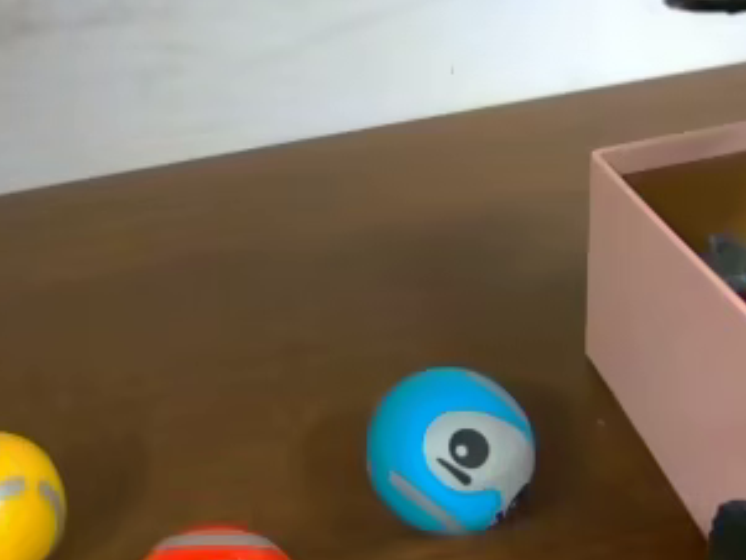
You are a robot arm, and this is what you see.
<question>Planning a pinch grasp on the blue ball: how wide is it, in cm? Roughly is fine. Use a full sentence.</question>
<answer>The estimated width of the blue ball is 6 centimetres.</answer>
<question>depth from camera for the blue ball
In cm, please. Roughly is fine. Use a full sentence.</question>
<answer>Seen from the camera, the blue ball lies at a depth of 26 centimetres.</answer>
